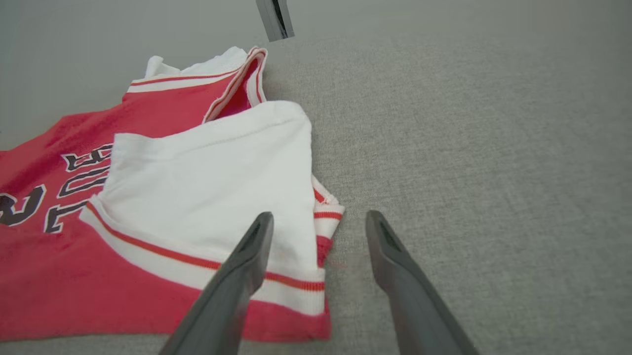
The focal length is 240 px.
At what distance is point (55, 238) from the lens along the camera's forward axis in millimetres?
156

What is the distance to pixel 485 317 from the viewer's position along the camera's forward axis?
90 millimetres

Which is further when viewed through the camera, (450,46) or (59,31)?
(59,31)

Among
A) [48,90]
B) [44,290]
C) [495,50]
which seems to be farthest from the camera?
[48,90]

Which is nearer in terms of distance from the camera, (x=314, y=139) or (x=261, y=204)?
(x=261, y=204)

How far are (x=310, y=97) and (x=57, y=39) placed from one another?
0.802 meters

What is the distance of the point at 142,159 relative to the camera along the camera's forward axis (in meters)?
0.165

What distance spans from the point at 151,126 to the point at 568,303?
11.26 inches

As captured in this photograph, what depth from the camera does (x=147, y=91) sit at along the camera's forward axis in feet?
0.800

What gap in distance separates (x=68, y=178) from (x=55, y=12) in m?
0.665

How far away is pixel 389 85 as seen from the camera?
187 mm

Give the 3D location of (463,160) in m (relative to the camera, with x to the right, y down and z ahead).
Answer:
(0.081, -0.020, 0.133)

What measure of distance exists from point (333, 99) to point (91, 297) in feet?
0.640

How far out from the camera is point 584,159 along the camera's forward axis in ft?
0.393

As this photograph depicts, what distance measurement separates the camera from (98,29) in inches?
21.91

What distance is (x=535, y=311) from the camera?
0.087 meters

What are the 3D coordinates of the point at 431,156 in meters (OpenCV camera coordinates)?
(0.066, -0.023, 0.138)

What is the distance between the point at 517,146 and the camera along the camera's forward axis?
132 mm

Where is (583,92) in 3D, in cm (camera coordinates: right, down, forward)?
(17.5, -6.8, 15.0)

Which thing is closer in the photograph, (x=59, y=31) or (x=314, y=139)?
(x=314, y=139)

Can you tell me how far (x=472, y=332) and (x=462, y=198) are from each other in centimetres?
6.1

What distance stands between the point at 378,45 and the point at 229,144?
0.185 meters

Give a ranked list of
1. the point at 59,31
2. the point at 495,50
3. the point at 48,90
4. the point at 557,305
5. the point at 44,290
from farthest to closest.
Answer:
the point at 48,90 → the point at 59,31 → the point at 495,50 → the point at 44,290 → the point at 557,305
